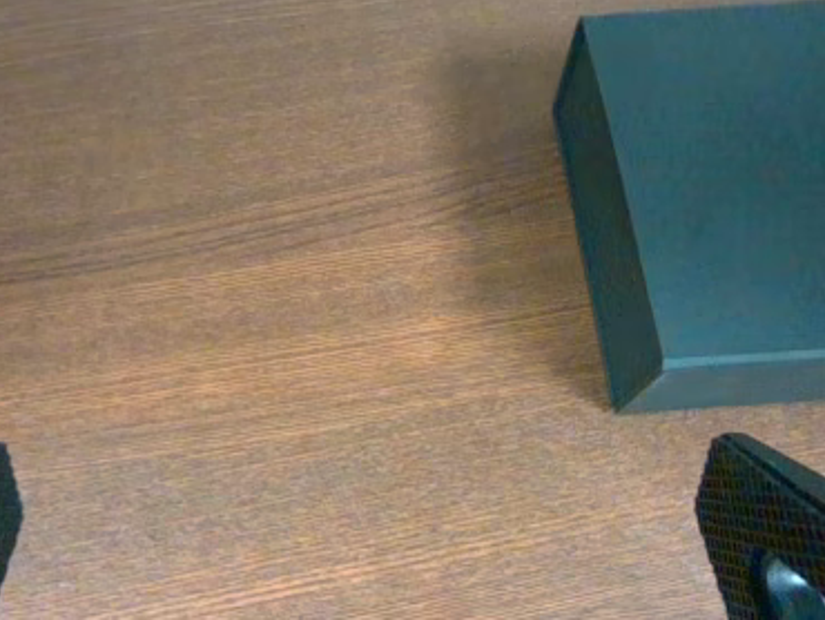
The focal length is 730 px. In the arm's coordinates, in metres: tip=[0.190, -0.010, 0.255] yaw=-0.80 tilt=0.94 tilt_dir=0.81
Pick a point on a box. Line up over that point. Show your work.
Box: pixel (819, 143)
Spot straight below the gripper: (393, 560)
Gap right in the image ≈ 0.196 m
Gap up in the image ≈ 0.166 m
Image right, in the arm's axes = (cos(yaw), sin(yaw)) = (cos(-0.80), sin(-0.80)) = (0.697, -0.717)
Image up, in the arm's axes = (-sin(yaw), cos(yaw)) = (0.717, 0.697)
Move = gap right × image right + gap up × image up = 0.196 × (0.697, -0.717) + 0.166 × (0.717, 0.697) = (0.256, -0.025) m
New position = tip + move = (0.190, -0.010) + (0.256, -0.025) = (0.446, -0.035) m
Distance to move = √(0.256² + (-0.025)²) = 0.257 m
Lined up before the move (within 0.02 m)? 0.257 ≥ 0.02, so no
